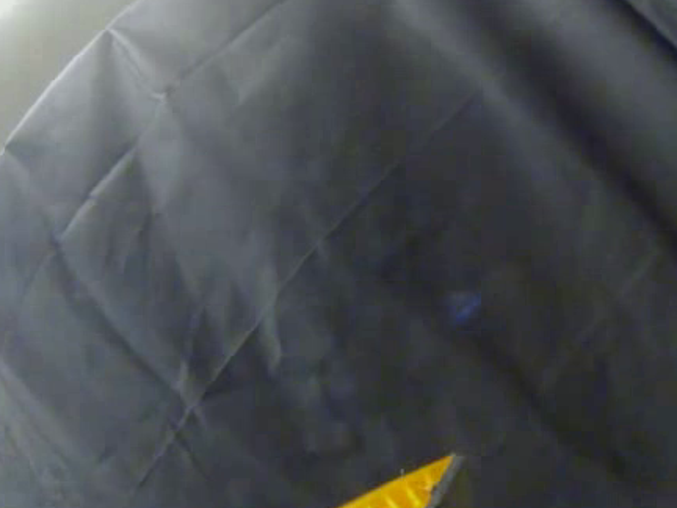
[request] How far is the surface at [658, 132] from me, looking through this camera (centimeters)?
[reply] 62.0 centimeters
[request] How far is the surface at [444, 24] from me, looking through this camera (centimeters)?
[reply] 73.2 centimeters
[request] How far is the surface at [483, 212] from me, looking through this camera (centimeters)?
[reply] 67.2 centimeters
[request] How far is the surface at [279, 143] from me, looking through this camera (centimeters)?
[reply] 74.7 centimeters
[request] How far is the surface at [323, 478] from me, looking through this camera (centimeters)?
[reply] 65.9 centimeters
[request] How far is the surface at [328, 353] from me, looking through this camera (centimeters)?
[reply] 68.1 centimeters
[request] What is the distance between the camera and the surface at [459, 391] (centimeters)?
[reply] 63.5 centimeters
